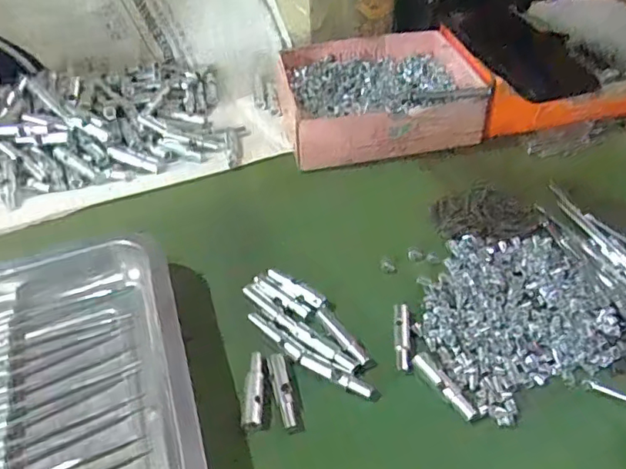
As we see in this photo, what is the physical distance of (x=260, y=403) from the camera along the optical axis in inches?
13.71

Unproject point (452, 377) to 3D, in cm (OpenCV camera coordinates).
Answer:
(9.0, 9.3, 36.1)

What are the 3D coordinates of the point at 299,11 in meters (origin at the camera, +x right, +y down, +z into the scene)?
(-0.014, -0.240, 0.599)

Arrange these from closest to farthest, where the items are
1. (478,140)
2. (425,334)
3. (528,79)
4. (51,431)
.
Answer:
(51,431) < (425,334) < (478,140) < (528,79)

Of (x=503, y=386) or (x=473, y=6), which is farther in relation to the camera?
(x=473, y=6)

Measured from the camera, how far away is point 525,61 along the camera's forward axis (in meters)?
0.636

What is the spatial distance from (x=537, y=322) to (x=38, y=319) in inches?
13.84

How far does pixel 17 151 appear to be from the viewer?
51.5 cm

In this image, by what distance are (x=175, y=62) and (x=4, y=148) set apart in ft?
0.691

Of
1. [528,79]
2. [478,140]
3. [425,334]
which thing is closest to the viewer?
[425,334]

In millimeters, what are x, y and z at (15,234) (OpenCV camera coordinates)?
(-247, 0, 464)

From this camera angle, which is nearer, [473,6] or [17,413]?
[17,413]

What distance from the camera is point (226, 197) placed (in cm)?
51.3

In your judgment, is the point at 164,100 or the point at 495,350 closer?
the point at 495,350

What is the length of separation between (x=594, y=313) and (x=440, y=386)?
126 mm

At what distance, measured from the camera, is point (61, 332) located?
392mm

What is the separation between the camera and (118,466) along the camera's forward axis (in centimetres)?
33.1

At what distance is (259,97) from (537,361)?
37.2 cm

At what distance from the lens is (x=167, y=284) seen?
0.375 m

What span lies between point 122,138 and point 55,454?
0.975 feet

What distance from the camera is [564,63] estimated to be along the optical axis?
588 millimetres

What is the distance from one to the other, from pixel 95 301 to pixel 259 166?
0.628ft

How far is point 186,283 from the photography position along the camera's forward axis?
44.2cm
